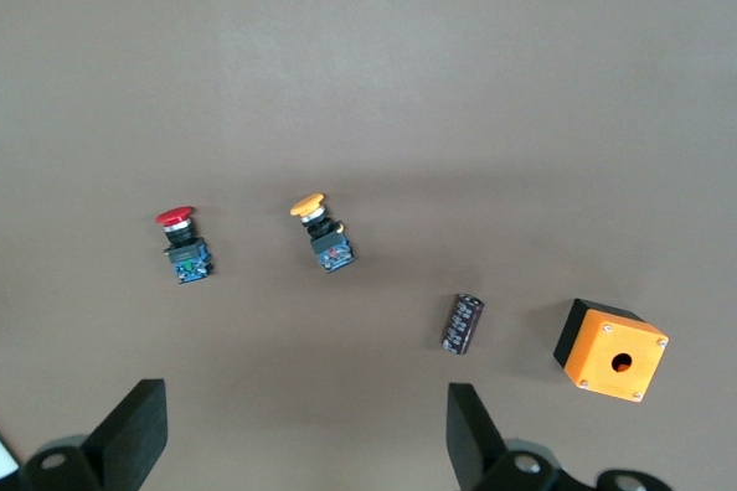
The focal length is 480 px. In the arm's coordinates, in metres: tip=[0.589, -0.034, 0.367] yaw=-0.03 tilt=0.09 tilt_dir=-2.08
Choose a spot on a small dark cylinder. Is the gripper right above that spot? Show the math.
Small dark cylinder: at (463, 322)
Where the gripper would land: (342, 210)
Offset right in the picture ≈ 0.131 m
Offset up in the picture ≈ -0.122 m
Picture right, in the arm's axes = (cos(yaw), sin(yaw)) = (cos(-0.03), sin(-0.03)) = (1.000, -0.030)
Picture up, in the arm's axes = (-sin(yaw), cos(yaw)) = (0.030, 1.000)
Move = offset right × picture right + offset up × picture up = 0.131 × (1.000, -0.030) + (-0.122) × (0.030, 1.000) = (0.127, -0.126) m
Goal = tip + move = (0.589, -0.034) + (0.127, -0.126) = (0.716, -0.160) m
Distance to move = √(0.127² + (-0.126)²) = 0.179 m
Lined up (within 0.02 m)? 0.179 ≥ 0.02, so no
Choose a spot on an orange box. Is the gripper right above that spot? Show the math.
Orange box: at (612, 350)
Where the gripper would land: (342, 210)
Offset right in the picture ≈ 0.275 m
Offset up in the picture ≈ -0.137 m
Picture right, in the arm's axes = (cos(yaw), sin(yaw)) = (cos(-0.03), sin(-0.03)) = (1.000, -0.030)
Picture up, in the arm's axes = (-sin(yaw), cos(yaw)) = (0.030, 1.000)
Move = offset right × picture right + offset up × picture up = 0.275 × (1.000, -0.030) + (-0.137) × (0.030, 1.000) = (0.271, -0.145) m
Goal = tip + move = (0.589, -0.034) + (0.271, -0.145) = (0.860, -0.179) m
Distance to move = √(0.271² + (-0.145)²) = 0.307 m
Lined up (within 0.02 m)? 0.307 ≥ 0.02, so no
